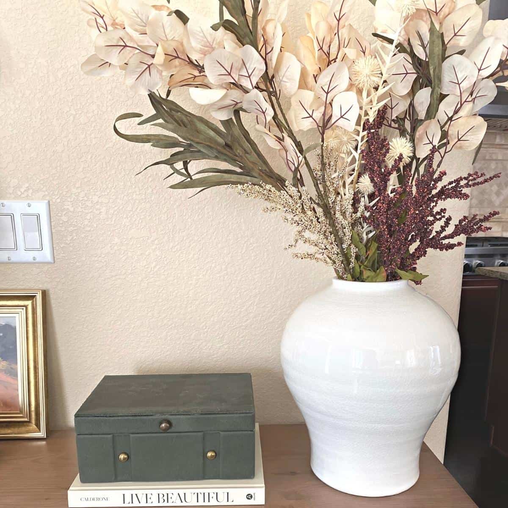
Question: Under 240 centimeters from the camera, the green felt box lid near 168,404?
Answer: yes

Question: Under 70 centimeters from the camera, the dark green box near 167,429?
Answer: no

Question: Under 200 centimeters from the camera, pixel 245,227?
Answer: yes

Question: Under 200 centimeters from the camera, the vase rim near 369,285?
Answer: yes

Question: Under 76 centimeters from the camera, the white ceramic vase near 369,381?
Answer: no

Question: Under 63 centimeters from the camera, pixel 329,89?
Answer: no

